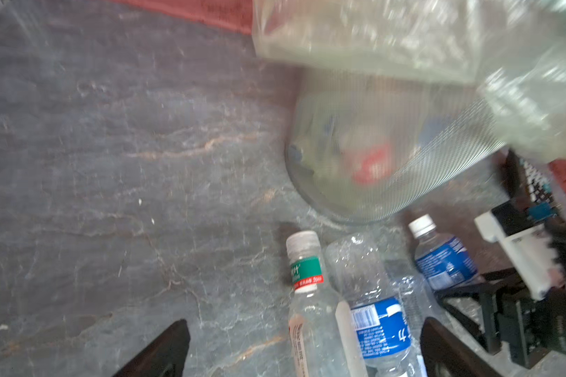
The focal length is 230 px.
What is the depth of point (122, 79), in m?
0.349
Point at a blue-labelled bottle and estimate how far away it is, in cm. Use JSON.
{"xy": [445, 264], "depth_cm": 30.2}
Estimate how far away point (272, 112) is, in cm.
40.6
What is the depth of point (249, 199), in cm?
32.3
